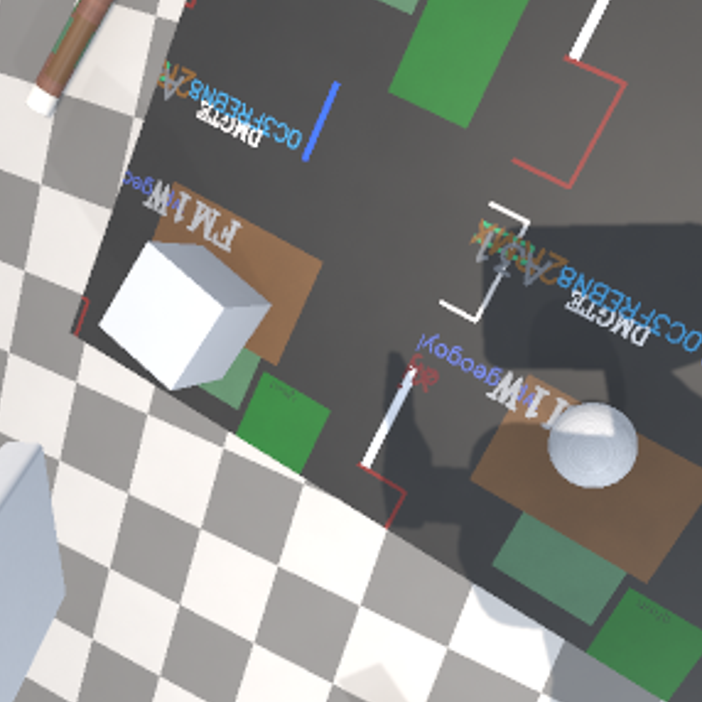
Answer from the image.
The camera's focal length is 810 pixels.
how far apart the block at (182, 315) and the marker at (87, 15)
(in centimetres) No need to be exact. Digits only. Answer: 18
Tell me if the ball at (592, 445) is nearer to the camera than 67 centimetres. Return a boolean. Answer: True
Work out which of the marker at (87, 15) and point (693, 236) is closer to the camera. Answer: point (693, 236)
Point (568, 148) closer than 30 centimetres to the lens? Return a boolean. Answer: False
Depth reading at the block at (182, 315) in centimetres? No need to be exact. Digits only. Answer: 41
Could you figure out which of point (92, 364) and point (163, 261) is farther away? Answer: point (92, 364)
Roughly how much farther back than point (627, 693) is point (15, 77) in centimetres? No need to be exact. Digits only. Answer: 10
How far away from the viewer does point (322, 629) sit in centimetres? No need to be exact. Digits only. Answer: 46
